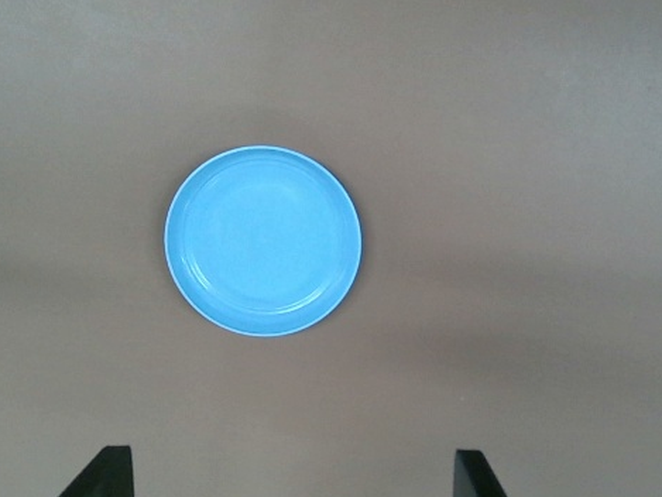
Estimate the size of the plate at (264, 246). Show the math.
Physical size ≈ 19.8 cm
Edges: (165, 240), (360, 240)
Size in the image = 360 - 165 = 195 px
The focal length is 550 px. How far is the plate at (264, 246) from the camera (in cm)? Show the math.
Depth = focal length * physical size / size in the image = 550 * 19.8 / 195 = 55.8 cm
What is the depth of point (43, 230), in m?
0.566
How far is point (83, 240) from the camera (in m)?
0.570
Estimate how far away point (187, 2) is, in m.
0.514
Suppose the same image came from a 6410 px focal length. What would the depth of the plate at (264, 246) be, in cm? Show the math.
Depth = focal length * physical size / size in the image = 6410 * 19.8 / 195 = 650.9 cm
